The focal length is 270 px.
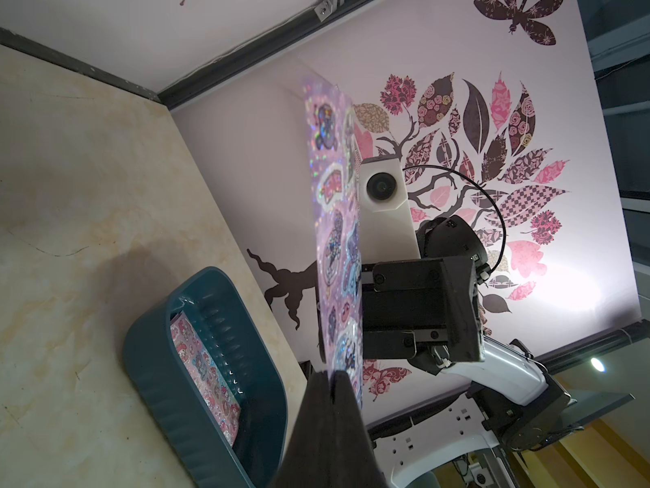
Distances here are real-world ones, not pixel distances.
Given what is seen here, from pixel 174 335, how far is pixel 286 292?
0.448 m

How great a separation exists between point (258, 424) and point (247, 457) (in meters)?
0.044

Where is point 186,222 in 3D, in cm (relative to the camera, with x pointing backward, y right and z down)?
(-48.3, -24.6, -3.6)

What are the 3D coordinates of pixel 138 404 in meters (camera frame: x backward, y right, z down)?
(-0.274, -0.185, 0.148)

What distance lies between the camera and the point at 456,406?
476 mm

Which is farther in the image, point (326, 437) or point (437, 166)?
point (437, 166)

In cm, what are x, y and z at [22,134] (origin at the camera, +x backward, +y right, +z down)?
(-26.3, -29.7, -10.0)

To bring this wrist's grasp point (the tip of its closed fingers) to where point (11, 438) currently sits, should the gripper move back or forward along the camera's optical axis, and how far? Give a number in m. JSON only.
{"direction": "forward", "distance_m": 0.087}

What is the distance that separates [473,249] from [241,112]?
60.4cm

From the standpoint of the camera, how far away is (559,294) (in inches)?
30.91

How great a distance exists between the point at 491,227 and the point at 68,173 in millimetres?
855

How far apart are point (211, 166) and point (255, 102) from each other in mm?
184

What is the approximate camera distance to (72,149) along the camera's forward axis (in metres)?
0.312

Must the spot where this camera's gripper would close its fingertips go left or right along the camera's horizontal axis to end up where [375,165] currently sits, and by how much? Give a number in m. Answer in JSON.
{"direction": "right", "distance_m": 0.037}

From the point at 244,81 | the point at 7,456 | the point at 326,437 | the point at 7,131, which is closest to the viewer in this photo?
the point at 326,437

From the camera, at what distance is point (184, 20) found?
448 millimetres

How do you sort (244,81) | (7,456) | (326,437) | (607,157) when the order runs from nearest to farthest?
(326,437) → (7,456) → (244,81) → (607,157)

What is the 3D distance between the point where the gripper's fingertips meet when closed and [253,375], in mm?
386

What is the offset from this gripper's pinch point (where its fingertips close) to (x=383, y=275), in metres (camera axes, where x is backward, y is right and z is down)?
(-0.114, 0.045, -0.025)

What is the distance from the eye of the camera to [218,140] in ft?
2.193

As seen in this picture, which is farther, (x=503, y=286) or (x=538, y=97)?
(x=503, y=286)

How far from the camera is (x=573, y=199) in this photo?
2.352 feet

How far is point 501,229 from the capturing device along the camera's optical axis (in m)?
0.738

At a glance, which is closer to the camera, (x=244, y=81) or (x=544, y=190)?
(x=244, y=81)

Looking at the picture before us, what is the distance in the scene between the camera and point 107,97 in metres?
0.404

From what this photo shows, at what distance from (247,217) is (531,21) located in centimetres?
81.1

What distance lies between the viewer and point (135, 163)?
0.411 m
